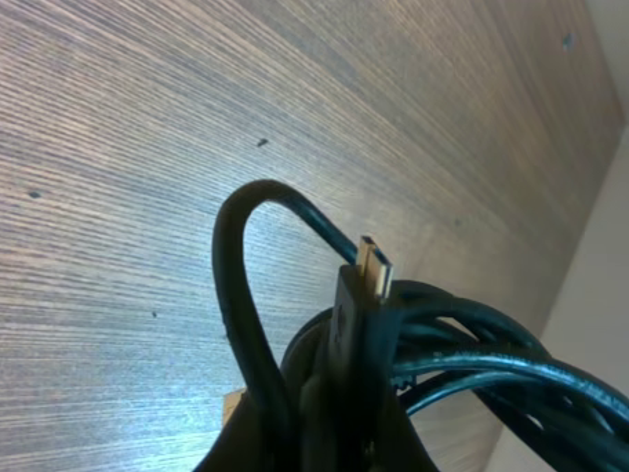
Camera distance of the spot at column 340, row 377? The spot at column 340, row 377 sits about 7.9 cm away.
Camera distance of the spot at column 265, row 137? The spot at column 265, row 137 sits about 24.8 cm away.
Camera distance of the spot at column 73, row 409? The spot at column 73, row 409 sits about 21.7 cm away.
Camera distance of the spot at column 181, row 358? The spot at column 181, row 358 sits about 25.2 cm away.
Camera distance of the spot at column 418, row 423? The spot at column 418, row 423 sits about 49.7 cm away.
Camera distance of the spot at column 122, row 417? The spot at column 122, row 417 sits about 23.7 cm away.
